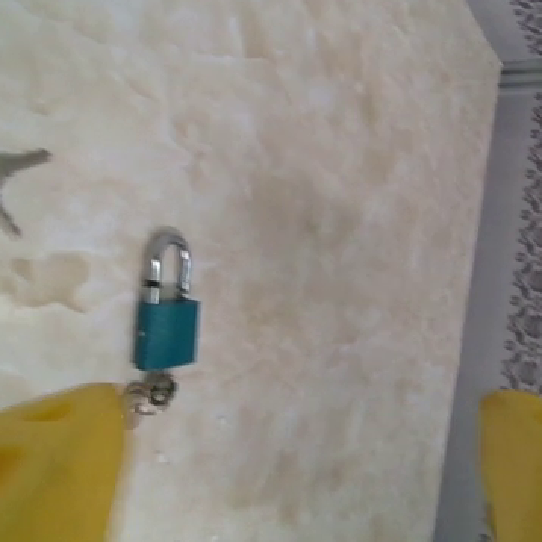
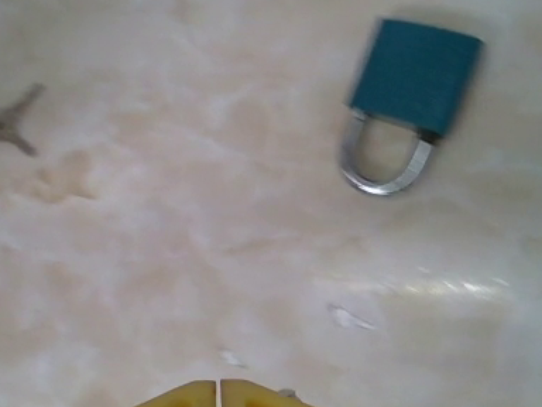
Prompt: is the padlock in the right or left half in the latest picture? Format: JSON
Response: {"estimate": "right"}

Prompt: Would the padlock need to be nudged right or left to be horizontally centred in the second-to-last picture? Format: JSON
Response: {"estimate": "right"}

